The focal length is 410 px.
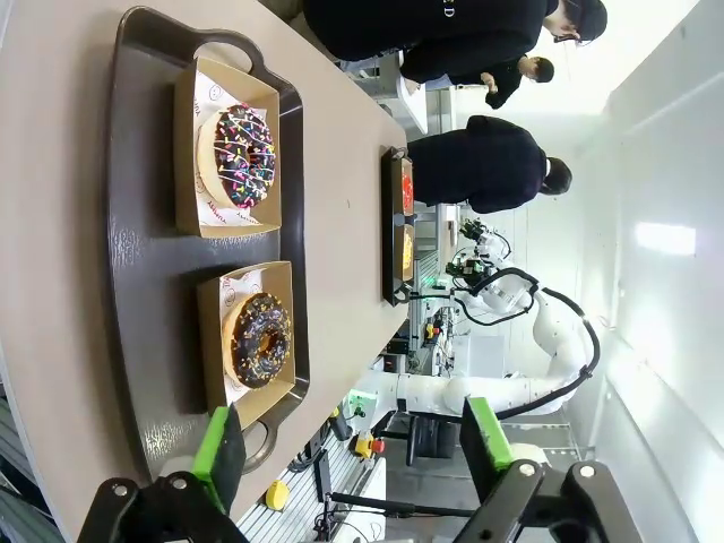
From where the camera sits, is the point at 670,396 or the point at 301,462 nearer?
the point at 301,462

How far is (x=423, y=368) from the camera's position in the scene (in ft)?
9.64

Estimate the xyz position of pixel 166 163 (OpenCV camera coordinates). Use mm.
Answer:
(-156, -91, 295)

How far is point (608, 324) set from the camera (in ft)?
12.31

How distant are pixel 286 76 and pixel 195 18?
187mm

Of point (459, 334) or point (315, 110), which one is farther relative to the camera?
point (459, 334)

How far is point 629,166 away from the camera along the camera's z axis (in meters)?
3.24

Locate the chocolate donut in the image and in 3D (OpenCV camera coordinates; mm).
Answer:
[261,341], at (-97, 62, 386)

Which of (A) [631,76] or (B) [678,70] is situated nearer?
(B) [678,70]

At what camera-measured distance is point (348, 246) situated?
73.0cm

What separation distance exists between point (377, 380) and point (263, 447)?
82.8 centimetres

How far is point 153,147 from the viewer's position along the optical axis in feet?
0.91

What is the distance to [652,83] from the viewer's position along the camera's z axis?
2.55 meters

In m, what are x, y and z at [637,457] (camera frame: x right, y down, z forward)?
(2.281, 1.493, 2.610)

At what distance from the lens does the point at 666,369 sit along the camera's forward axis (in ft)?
7.92

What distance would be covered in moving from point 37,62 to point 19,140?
2.05 inches

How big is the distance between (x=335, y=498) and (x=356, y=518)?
1.116 ft

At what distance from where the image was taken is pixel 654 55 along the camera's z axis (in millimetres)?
2399
